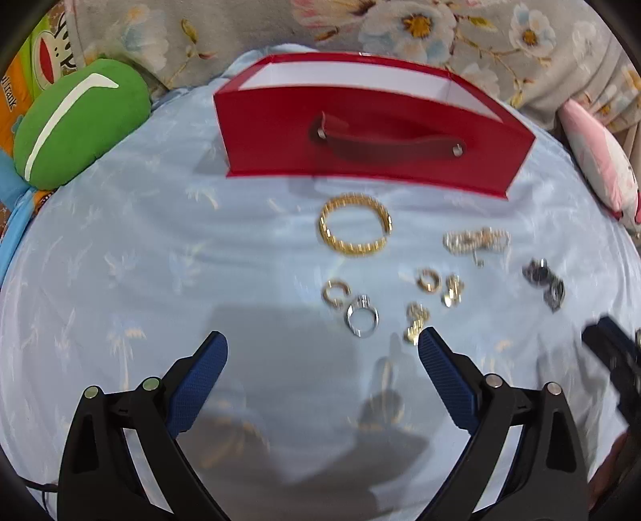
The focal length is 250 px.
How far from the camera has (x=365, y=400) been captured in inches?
4.75

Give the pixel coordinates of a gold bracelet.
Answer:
(355, 229)

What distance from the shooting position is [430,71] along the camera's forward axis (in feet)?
0.987

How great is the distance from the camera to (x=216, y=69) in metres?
0.389

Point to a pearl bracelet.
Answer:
(477, 241)

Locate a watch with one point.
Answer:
(547, 283)

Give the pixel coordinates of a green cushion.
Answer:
(76,124)

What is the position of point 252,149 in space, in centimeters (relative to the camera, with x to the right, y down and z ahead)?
(-6.4, -10.5, 21.1)

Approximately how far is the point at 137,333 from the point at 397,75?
0.486m

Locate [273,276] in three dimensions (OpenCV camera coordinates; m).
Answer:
(-0.032, 0.011, 0.166)

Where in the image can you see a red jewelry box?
(373, 136)

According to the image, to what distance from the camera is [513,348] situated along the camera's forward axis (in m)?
0.132

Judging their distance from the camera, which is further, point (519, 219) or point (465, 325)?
point (519, 219)

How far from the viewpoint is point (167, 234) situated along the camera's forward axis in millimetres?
188

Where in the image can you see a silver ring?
(361, 317)

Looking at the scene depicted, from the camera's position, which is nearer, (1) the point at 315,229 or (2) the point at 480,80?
(1) the point at 315,229

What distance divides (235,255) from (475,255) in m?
0.194

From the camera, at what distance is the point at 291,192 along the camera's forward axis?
218 millimetres

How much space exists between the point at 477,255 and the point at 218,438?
9.13 inches

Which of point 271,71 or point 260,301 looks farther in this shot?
point 271,71

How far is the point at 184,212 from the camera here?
203mm

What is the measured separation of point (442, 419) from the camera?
11.1 centimetres

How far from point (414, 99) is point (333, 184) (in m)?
0.109
